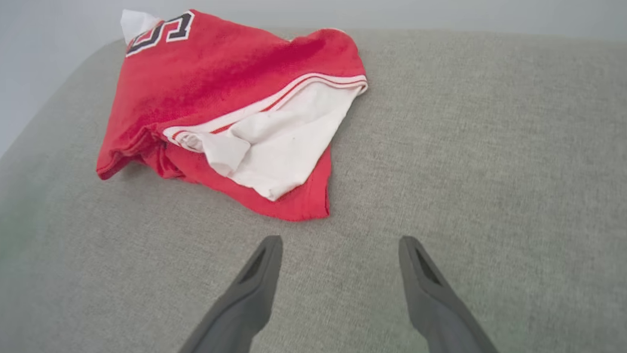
Tell me the distance between the camera and the spot at (250, 81).
(A) 174 millimeters
(B) 264 millimeters
Answer: B
Looking at this photo, what's the depth of the spot at (603, 340)?
(A) 210 millimeters
(B) 118 millimeters
(C) 66 millimeters
(D) 374 millimeters
Answer: B
I want to know how far the spot at (84, 28) is from the camera.
(A) 526 millimeters
(B) 305 millimeters
(C) 908 millimeters
Answer: C
From this vantage point, how far off is the spot at (88, 312)?
(A) 693 millimeters
(B) 482 millimeters
(C) 233 millimeters
(D) 335 millimeters
Answer: C
How far back from the lens is the spot at (398, 184)?
(A) 116 millimeters
(B) 198 millimeters
Answer: B
depth from camera for the spot at (144, 293)
(A) 115 millimeters
(B) 221 millimeters
(C) 60 millimeters
(D) 426 millimeters
Answer: B
Find the depth of the spot at (502, 124).
(A) 379 millimeters
(B) 105 millimeters
(C) 55 millimeters
(D) 200 millimeters
Answer: D
